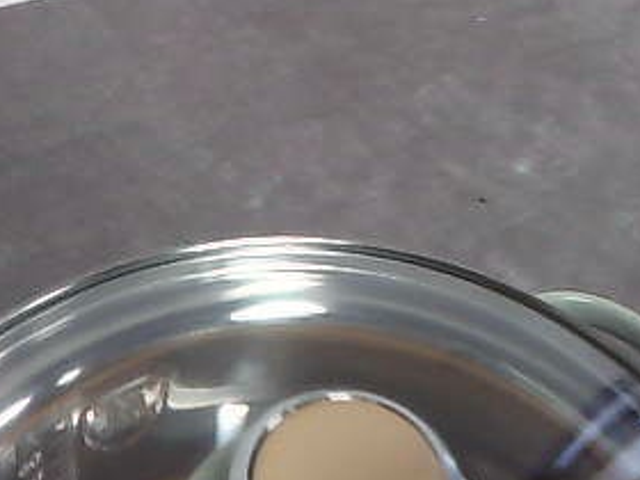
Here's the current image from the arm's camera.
distance camera pixel (129, 1)
(in centimeters)
Answer:
about 67.4 centimetres
Report the depth value at pixel (346, 60). (in centimeters)
Answer:
about 64.7 centimetres
Please report the distance between the lens and pixel (76, 250). (in centimeters)
Answer:
about 50.9 centimetres
is pixel (408, 364) further away than 40 centimetres from cam
(Y/N)
Answer:
N
How far do you reckon pixel (346, 60) is from pixel (414, 355)? (in centimeters)
Answer:
about 35.7 centimetres
Which is nearest the camera out of pixel (472, 99) and pixel (414, 355)?
Answer:
pixel (414, 355)
From the viewpoint of this shot, is pixel (21, 444) under 19 centimetres away? (Y/N)
Answer:
N
Next, the distance between pixel (472, 99) and pixel (76, 250). (in centimeters)
Answer:
about 25.9 centimetres
